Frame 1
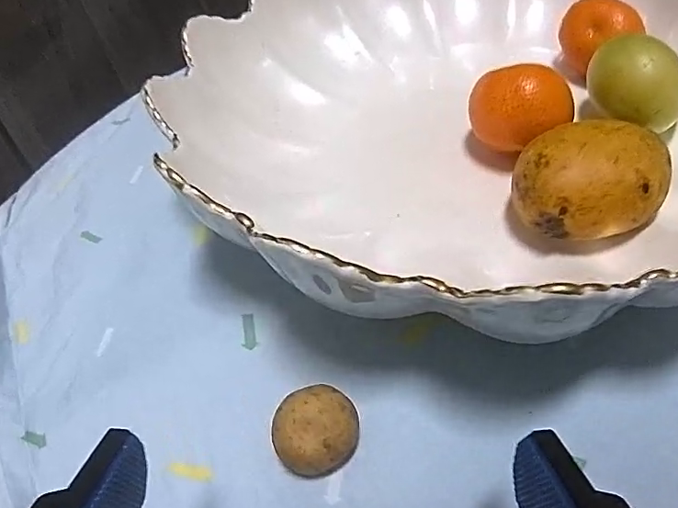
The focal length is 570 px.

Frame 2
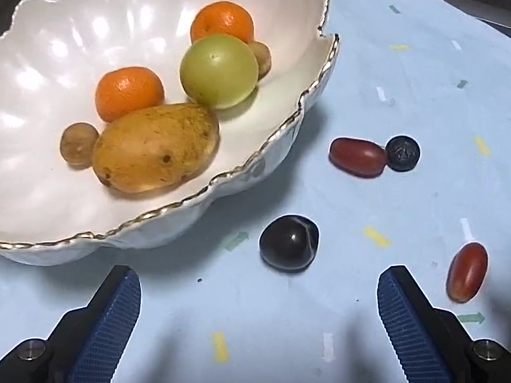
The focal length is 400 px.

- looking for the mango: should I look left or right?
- left
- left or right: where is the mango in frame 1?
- right
